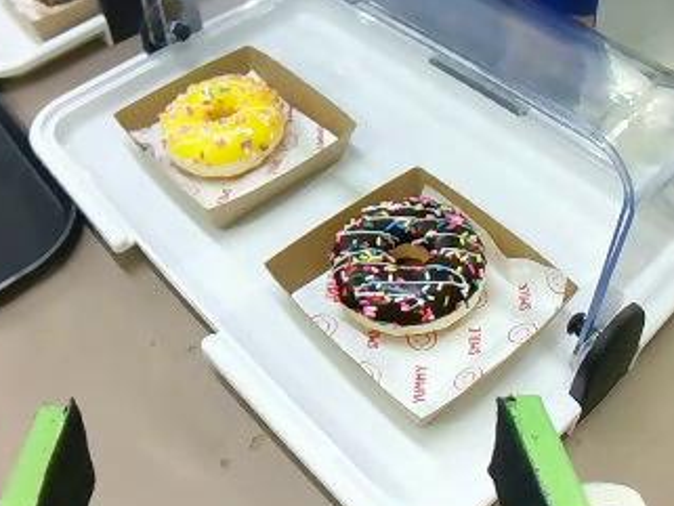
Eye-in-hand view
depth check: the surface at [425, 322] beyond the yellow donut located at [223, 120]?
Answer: No.
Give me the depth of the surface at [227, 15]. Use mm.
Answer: 649mm.
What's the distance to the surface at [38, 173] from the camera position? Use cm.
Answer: 56.7cm.
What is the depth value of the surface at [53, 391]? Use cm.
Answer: 44.6cm.
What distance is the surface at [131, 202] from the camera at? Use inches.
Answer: 21.1in.
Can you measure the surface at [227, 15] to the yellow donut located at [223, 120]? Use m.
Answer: 0.161m.
